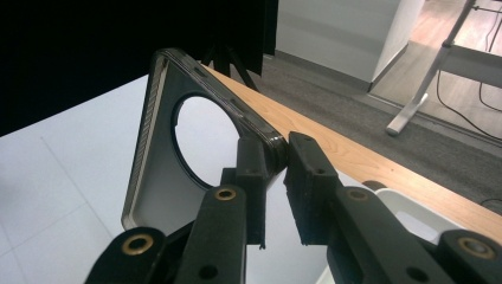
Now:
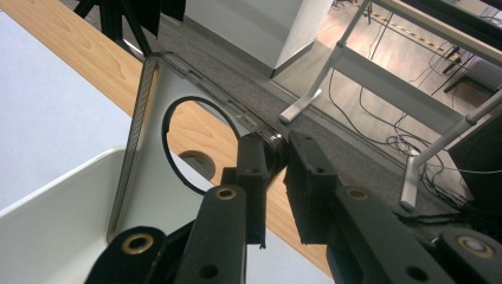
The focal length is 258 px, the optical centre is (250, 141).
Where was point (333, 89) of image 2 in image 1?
[441, 90]
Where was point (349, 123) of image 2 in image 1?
[471, 125]
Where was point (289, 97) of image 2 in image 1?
[392, 108]
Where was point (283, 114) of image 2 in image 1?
[390, 126]
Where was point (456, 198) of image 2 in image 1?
out of view
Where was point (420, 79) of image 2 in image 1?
out of view
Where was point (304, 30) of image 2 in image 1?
[399, 35]
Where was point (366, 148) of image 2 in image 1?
[500, 151]
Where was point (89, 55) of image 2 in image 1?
[268, 116]
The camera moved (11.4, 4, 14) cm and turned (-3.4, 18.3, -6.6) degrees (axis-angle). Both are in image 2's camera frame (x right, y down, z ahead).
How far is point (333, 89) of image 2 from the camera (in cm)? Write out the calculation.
In image 1: (441, 90)
Lens distortion: small
Without the rotation = (441, 90) rotated by (3.4, -18.3, 6.6) degrees = (341, 98)
Parallax in y = 98 − 89 = 9 px, too small to triangulate
Depth ≈ 184.4 cm
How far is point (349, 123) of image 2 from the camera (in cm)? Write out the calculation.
In image 1: (471, 125)
Lens distortion: small
Without the rotation = (471, 125) rotated by (3.4, -18.3, 6.6) degrees = (357, 131)
Parallax in x = 357 − 349 = 8 px, too small to triangulate
Depth ≈ 162.3 cm
